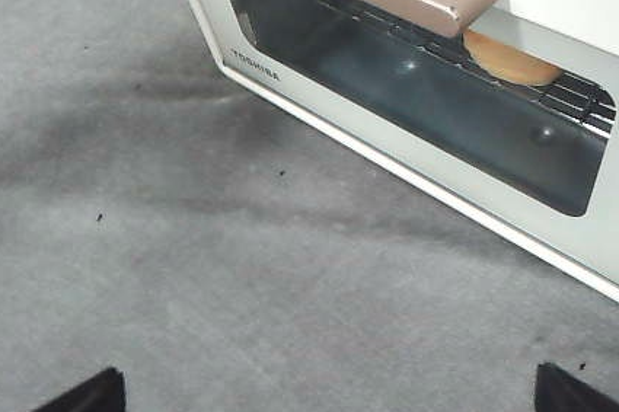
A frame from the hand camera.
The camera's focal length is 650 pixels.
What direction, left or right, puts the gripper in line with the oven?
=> right
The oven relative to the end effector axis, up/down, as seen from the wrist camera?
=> up: 2.0 inches
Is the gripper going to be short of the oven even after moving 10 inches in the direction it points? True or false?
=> false
